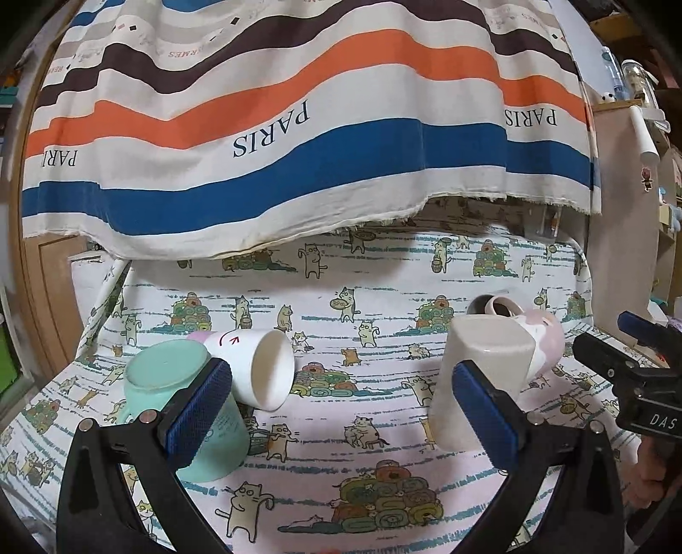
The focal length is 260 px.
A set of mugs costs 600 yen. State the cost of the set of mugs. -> The set of mugs costs 600 yen.
Please determine whether the mint cup near 170,383 is closer to the camera than the cat-print tablecloth near 341,434. Format: JSON -> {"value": true}
Guess how far the striped cloth marked PARIS near 273,127 is from the lens. In millimetres, please. Format: JSON -> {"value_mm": 289}
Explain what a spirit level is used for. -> A spirit level is used to check whether a surface is perfectly horizontal or vertical.
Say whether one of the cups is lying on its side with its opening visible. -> Yes, a white one is
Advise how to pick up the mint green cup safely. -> Grip it gently around the body
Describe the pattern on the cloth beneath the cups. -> Cartoon cats and blue lines
